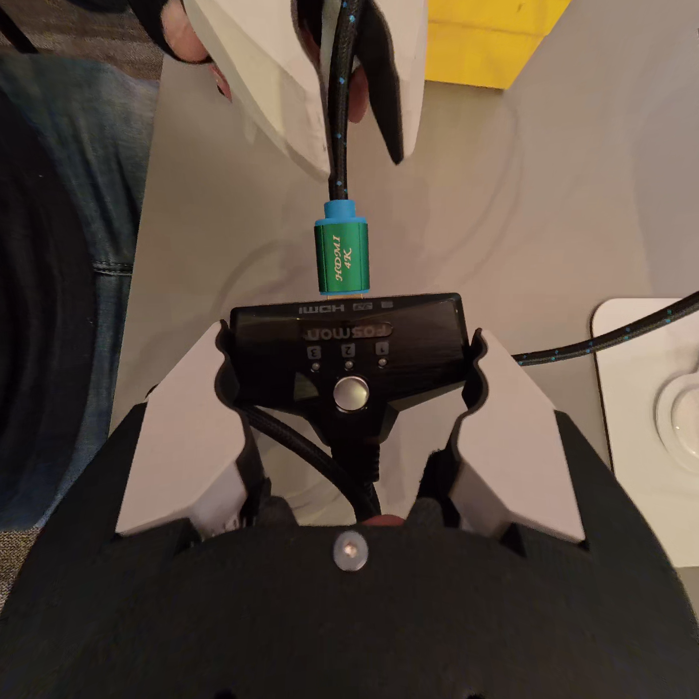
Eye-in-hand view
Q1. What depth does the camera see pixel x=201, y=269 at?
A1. around 0.252 m

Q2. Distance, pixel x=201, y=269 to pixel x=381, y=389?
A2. around 0.212 m

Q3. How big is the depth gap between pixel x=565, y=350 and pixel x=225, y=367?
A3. around 0.044 m

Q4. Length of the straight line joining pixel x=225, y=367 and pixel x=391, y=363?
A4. around 0.060 m

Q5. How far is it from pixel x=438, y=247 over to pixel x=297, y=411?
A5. around 0.220 m

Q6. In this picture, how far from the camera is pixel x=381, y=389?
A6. around 0.116 m

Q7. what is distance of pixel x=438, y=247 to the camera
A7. around 0.271 m

